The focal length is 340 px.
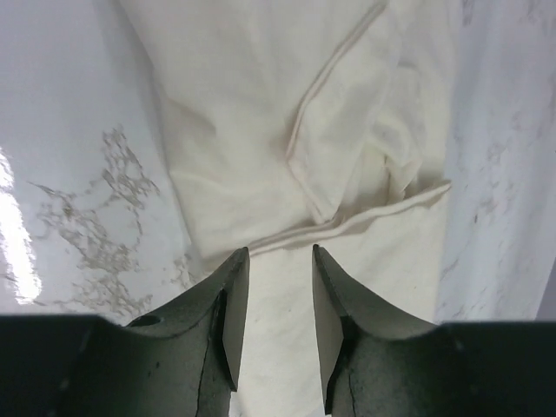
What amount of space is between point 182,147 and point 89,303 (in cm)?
11.8

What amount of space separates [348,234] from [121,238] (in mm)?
179

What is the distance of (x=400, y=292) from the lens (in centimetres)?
36.1

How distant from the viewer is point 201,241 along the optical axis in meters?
0.243

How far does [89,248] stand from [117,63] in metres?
0.110

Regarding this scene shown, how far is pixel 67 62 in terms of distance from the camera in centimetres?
17.5

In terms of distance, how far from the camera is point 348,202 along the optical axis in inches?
11.97

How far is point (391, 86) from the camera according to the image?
10.86 inches

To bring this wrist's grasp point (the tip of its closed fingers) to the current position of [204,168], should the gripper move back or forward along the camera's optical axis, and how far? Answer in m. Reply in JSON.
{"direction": "forward", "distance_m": 0.077}

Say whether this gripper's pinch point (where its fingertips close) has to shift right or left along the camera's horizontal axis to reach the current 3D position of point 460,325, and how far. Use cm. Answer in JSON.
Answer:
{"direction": "right", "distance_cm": 1.9}

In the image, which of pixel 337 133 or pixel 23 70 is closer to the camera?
pixel 23 70

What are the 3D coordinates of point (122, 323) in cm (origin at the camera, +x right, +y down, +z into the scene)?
(-11.1, 7.9, 23.4)

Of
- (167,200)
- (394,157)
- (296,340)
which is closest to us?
(167,200)

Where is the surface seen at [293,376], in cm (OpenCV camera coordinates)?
(1.0, 16.8, 34.1)

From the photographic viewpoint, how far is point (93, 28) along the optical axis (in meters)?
0.176

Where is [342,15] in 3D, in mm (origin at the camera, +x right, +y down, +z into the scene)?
(43, -140, 243)

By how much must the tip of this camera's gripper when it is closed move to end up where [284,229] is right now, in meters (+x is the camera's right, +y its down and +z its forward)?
(0.003, -0.002, 0.130)

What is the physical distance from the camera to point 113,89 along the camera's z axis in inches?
7.41

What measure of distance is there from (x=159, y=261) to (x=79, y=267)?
0.048m

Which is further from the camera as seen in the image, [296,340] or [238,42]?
[296,340]

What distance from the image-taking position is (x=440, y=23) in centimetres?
29.2

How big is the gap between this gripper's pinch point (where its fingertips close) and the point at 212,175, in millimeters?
103

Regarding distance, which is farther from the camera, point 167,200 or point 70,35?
point 167,200

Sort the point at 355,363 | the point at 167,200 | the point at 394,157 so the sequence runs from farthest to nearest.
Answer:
the point at 394,157 > the point at 167,200 > the point at 355,363

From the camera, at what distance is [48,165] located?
18.4 centimetres

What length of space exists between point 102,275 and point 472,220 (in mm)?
403

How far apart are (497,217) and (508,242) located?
68 millimetres
